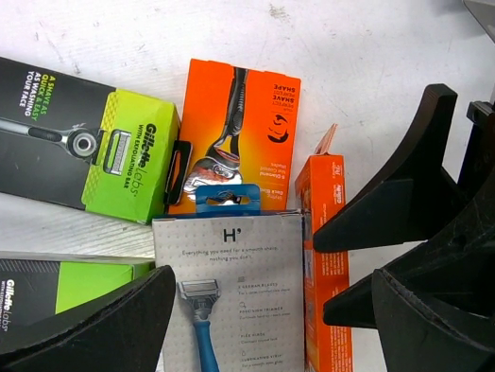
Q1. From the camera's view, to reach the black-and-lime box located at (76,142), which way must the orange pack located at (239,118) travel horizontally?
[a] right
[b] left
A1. b

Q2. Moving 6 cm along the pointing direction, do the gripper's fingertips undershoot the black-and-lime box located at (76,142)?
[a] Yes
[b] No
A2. a

